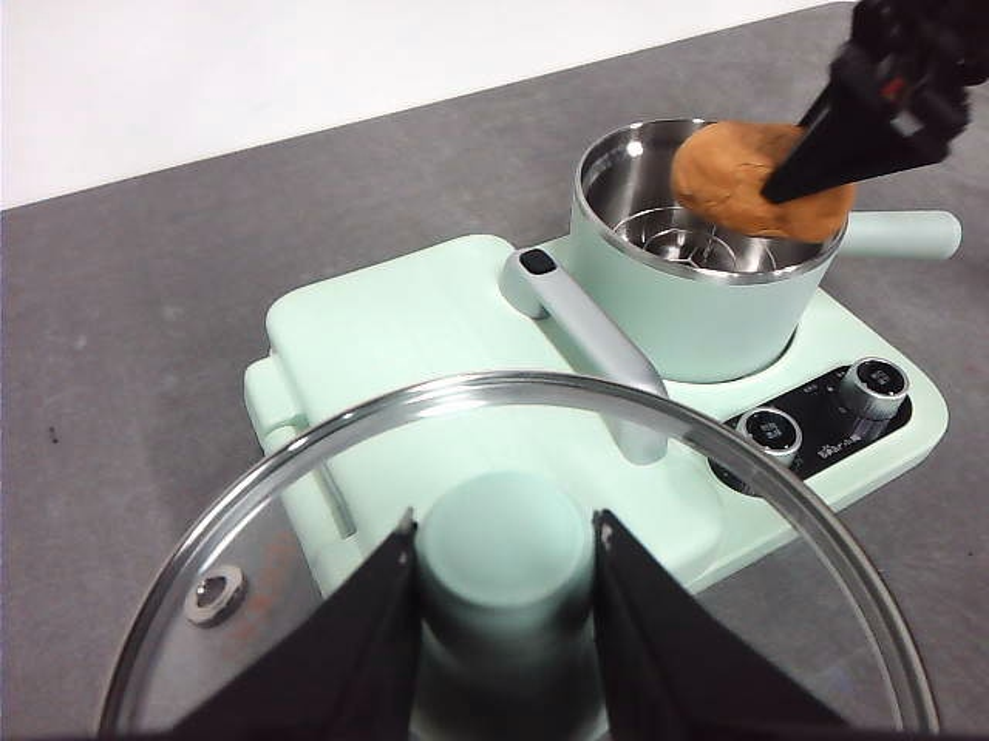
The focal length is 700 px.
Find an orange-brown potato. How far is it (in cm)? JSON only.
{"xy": [722, 165], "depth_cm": 38.8}
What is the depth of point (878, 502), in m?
0.438
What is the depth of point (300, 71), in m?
0.664
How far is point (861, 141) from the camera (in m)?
0.338
